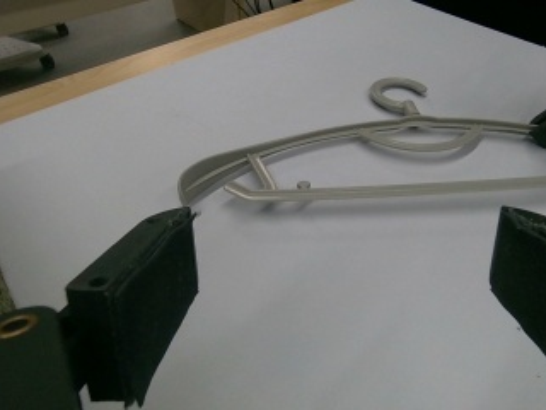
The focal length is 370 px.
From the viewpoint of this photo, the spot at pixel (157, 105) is 0.386 m away.
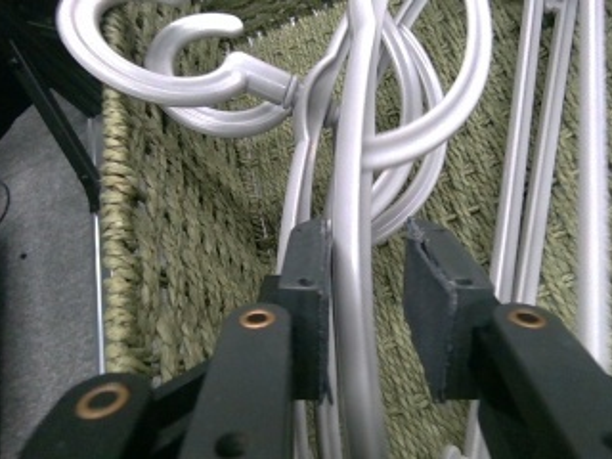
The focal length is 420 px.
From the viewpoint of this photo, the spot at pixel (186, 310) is 0.132 m away.
